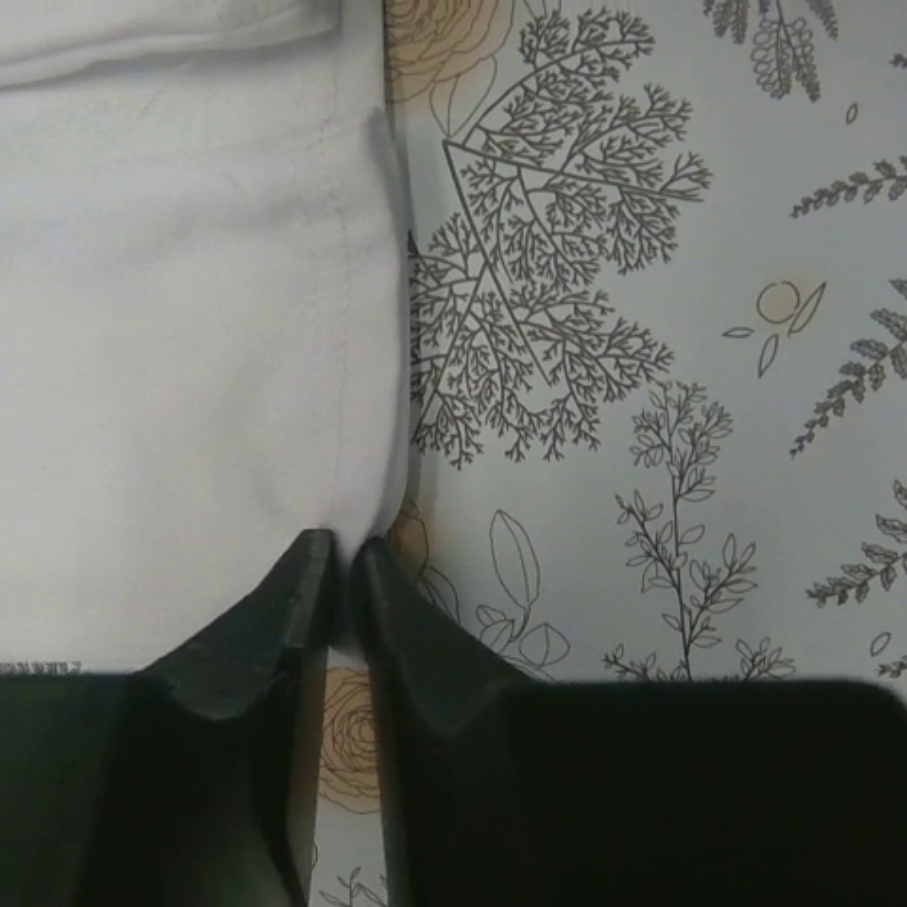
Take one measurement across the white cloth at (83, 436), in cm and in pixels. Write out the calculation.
Actual size ≈ 12.4 cm
Edges: (83, 78), (83, 660)
Apparent size = 660 - 78 = 582 px
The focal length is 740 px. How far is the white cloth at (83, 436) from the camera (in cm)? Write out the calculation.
Depth = focal length * actual size / apparent size = 740 * 12.4 / 582 = 15.8 cm
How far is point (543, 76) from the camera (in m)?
0.13
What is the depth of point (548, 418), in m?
0.14
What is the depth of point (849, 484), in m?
0.14
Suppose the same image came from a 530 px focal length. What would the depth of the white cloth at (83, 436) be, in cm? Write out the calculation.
Depth = focal length * actual size / apparent size = 530 * 12.4 / 582 = 11.3 cm
